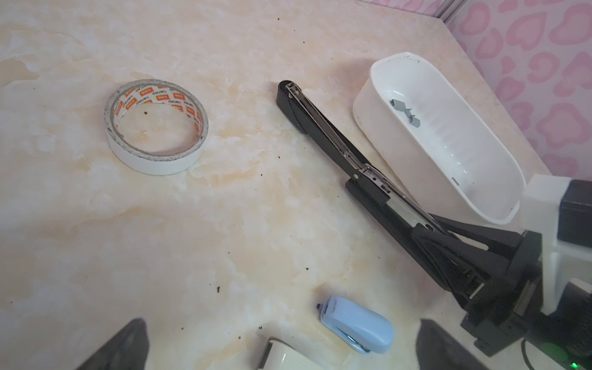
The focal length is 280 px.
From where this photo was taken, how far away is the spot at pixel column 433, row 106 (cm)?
The spot at pixel column 433, row 106 lies at roughly 46.5 centimeters from the camera.
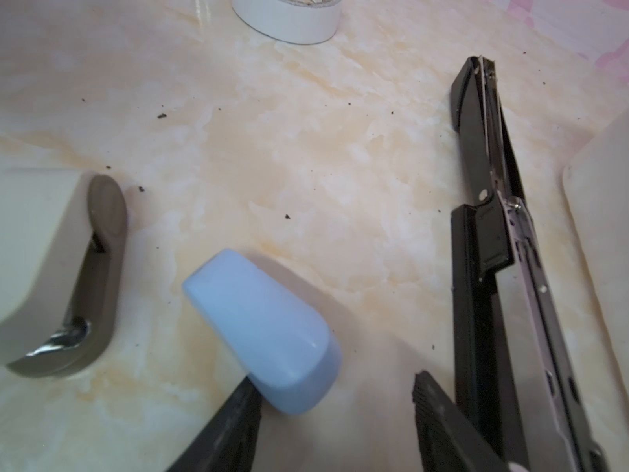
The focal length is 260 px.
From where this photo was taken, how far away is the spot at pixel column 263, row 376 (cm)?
The spot at pixel column 263, row 376 lies at roughly 7.2 centimeters from the camera.
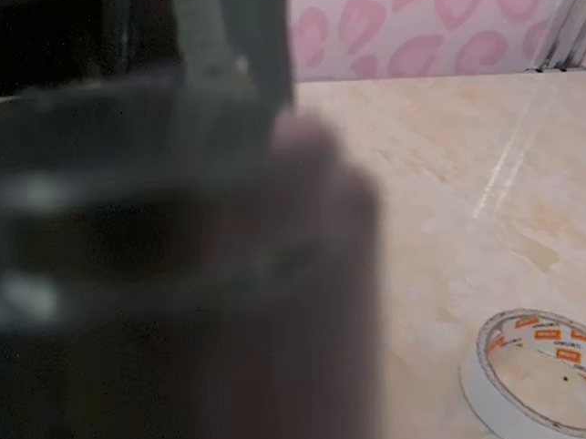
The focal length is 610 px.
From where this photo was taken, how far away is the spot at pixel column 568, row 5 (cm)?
The spot at pixel column 568, row 5 lies at roughly 83.0 centimeters from the camera.
